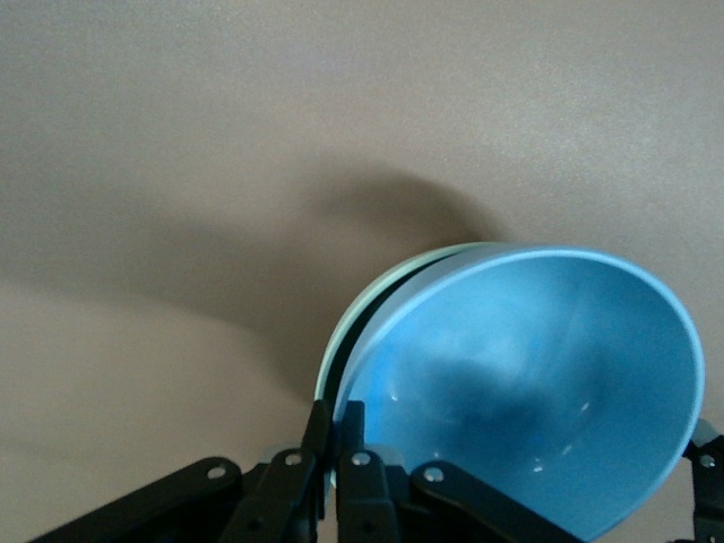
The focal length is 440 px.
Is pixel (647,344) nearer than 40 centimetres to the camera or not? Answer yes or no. yes
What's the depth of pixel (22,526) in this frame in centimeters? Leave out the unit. 27.7
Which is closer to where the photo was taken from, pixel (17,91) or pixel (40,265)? pixel (17,91)
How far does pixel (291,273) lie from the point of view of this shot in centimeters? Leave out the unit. 21.7
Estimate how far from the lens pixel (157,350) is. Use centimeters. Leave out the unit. 23.1
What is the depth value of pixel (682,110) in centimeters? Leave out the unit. 19.3
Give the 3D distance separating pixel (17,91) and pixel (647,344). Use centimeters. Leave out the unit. 26.8
